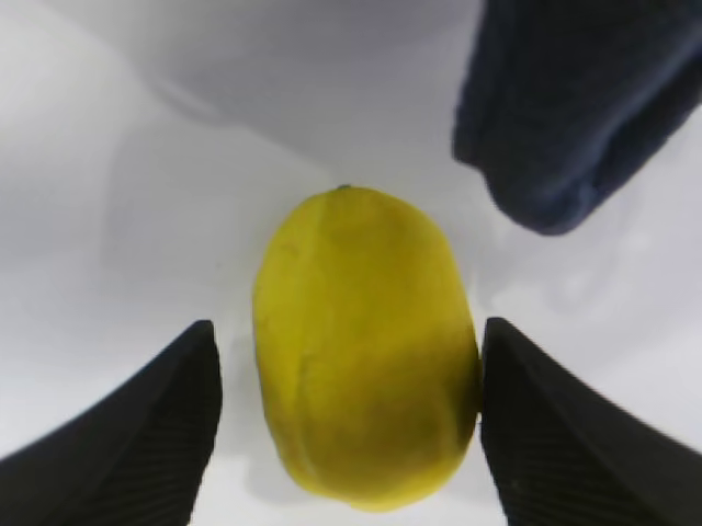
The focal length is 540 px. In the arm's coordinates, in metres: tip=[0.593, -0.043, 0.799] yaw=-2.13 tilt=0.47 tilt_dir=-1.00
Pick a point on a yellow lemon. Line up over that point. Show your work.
Yellow lemon: at (362, 351)
Spot straight below the gripper: (348, 355)
Offset right in the picture ≈ -0.002 m
Offset up in the picture ≈ 0.005 m
Picture right, in the arm's axes = (cos(yaw), sin(yaw)) = (cos(-2.13), sin(-2.13)) = (-0.531, -0.848)
Picture up, in the arm's axes = (-sin(yaw), cos(yaw)) = (0.848, -0.531)
Move = offset right × picture right + offset up × picture up = -0.002 × (-0.531, -0.848) + 0.005 × (0.848, -0.531) = (0.005, -0.001) m
Target = tip + move = (0.593, -0.043) + (0.005, -0.001) = (0.598, -0.044) m
Distance to move = √(0.005² + (-0.001)²) = 0.005 m
Lined up before the move (within 0.02 m)? 0.005 < 0.02, so yes
